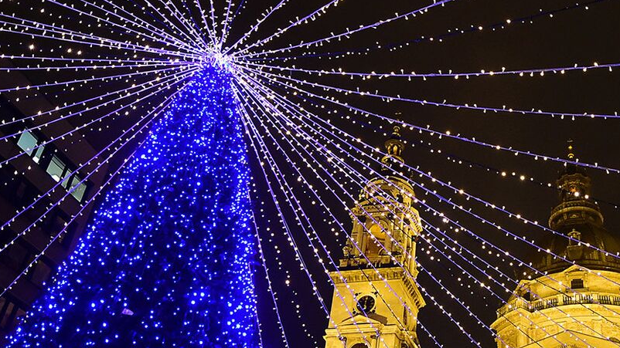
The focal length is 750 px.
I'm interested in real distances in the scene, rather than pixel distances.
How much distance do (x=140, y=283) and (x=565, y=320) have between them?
29.4 metres

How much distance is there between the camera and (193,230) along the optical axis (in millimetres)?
9225

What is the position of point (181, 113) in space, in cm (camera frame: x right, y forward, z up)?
(-165, 1067, 80)

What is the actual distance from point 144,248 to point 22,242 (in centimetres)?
2828

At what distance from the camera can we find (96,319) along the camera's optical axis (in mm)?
8381

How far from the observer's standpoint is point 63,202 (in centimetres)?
3747

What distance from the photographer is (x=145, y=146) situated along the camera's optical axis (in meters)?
10.4

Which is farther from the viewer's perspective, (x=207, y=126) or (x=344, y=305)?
(x=344, y=305)

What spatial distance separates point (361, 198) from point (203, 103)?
27.5 metres

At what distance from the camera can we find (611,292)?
36.7 m

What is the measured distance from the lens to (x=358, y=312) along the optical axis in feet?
109

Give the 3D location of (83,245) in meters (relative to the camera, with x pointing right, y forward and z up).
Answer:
(-2.52, 9.26, -0.85)

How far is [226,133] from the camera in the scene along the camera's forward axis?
1048cm

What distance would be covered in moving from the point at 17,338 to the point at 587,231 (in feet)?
125

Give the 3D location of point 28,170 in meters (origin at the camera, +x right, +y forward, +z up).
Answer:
(-11.76, 35.42, 0.09)

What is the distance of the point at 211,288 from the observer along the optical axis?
8872 millimetres

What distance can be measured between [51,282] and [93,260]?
27.2 inches

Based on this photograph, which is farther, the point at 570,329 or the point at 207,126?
the point at 570,329

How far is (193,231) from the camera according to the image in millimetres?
9225

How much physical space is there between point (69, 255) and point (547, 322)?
1166 inches
